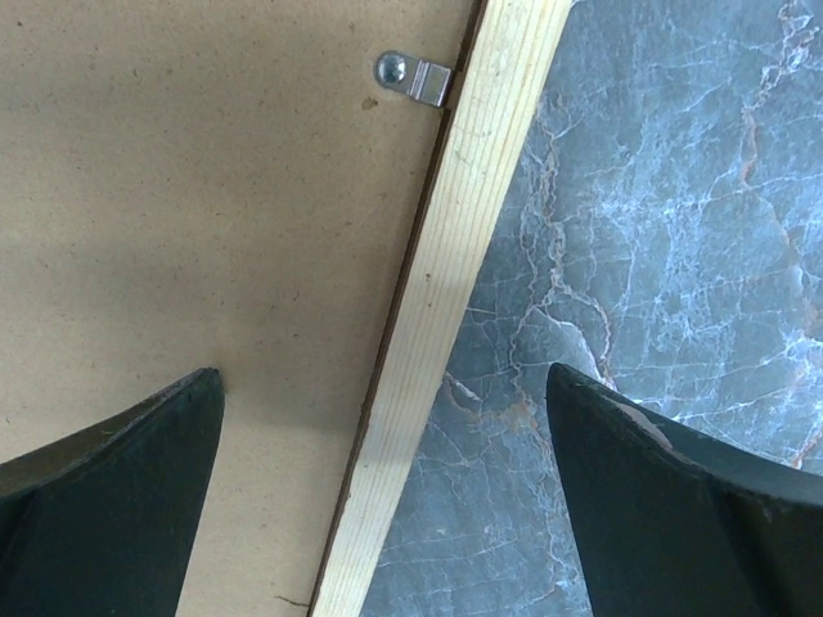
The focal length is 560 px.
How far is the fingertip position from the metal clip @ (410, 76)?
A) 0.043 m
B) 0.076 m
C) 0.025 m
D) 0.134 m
B)
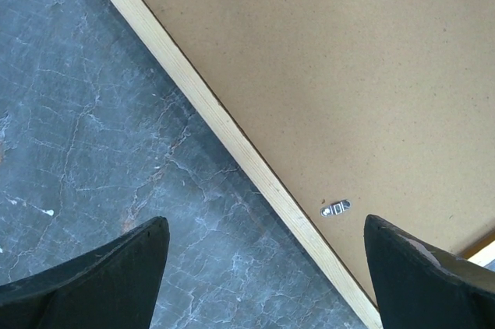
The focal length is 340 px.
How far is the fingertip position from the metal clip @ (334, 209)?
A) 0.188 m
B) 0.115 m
B)
